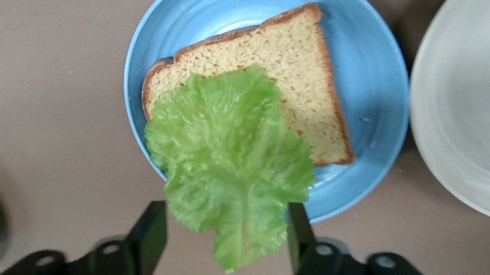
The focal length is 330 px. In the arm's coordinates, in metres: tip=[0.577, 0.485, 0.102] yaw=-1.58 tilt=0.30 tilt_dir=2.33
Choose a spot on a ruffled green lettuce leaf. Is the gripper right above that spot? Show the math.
Ruffled green lettuce leaf: pixel (232, 166)
Where the gripper would land: (254, 157)
Gap right in the picture ≈ -0.017 m
Gap up in the picture ≈ -0.010 m
Picture right, in the arm's axes = (cos(yaw), sin(yaw)) = (cos(-1.58), sin(-1.58)) = (-0.009, -1.000)
Picture up, in the arm's axes = (-sin(yaw), cos(yaw)) = (1.000, -0.009)
Move = gap right * picture right + gap up * picture up = -0.017 * (-0.009, -1.000) + (-0.010) * (1.000, -0.009) = (-0.010, 0.017) m
New position = tip + move = (0.577, 0.485) + (-0.010, 0.017) = (0.567, 0.502) m
Distance to move = sqrt((-0.010)^2 + 0.017^2) = 0.01972 m
Lined up (within 0.02 m)? 0.01972 < 0.02, so yes
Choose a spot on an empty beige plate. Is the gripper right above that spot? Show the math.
Empty beige plate: pixel (478, 115)
Where the gripper would land: (254, 157)
Gap right in the picture ≈ 0.147 m
Gap up in the picture ≈ 0.027 m
Picture right, in the arm's axes = (cos(yaw), sin(yaw)) = (cos(-1.58), sin(-1.58)) = (-0.009, -1.000)
Picture up, in the arm's axes = (-sin(yaw), cos(yaw)) = (1.000, -0.009)
Move = gap right * picture right + gap up * picture up = 0.147 * (-0.009, -1.000) + 0.027 * (1.000, -0.009) = (0.026, -0.147) m
New position = tip + move = (0.577, 0.485) + (0.026, -0.147) = (0.603, 0.338) m
Distance to move = sqrt(0.026^2 + (-0.147)^2) = 0.149 m
Lined up (within 0.02 m)? 0.149 >= 0.02, so no
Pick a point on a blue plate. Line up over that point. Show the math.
Blue plate: pixel (376, 64)
Where the gripper would land: (254, 157)
Gap right in the picture ≈ 0.076 m
Gap up in the picture ≈ 0.061 m
Picture right, in the arm's axes = (cos(yaw), sin(yaw)) = (cos(-1.58), sin(-1.58)) = (-0.009, -1.000)
Picture up, in the arm's axes = (-sin(yaw), cos(yaw)) = (1.000, -0.009)
Move = gap right * picture right + gap up * picture up = 0.076 * (-0.009, -1.000) + 0.061 * (1.000, -0.009) = (0.060, -0.077) m
New position = tip + move = (0.577, 0.485) + (0.060, -0.077) = (0.637, 0.408) m
Distance to move = sqrt(0.060^2 + (-0.077)^2) = 0.098 m
Lined up already (within 0.02 m)? 0.098 >= 0.02, so no
